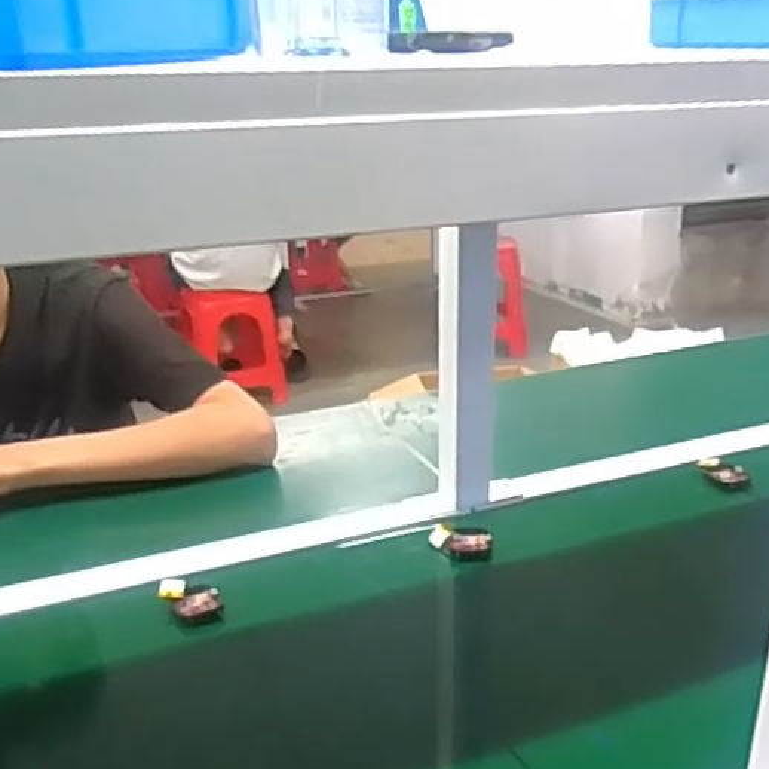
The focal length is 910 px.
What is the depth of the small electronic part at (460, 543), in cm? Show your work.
Edge pixels: (428, 539), (493, 548)
Actual size ≈ 6.1 cm
Size in the image = √((493 - 428)² + (548 - 539)²) = 66 px
Distance = focal length · actual size / size in the image = 910 · 6.1 / 66 = 84.1 cm
